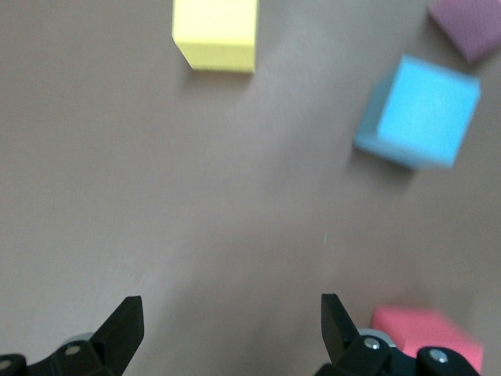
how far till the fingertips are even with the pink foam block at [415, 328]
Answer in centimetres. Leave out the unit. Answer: 9.4
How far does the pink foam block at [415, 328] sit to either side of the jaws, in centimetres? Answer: right by 15.7
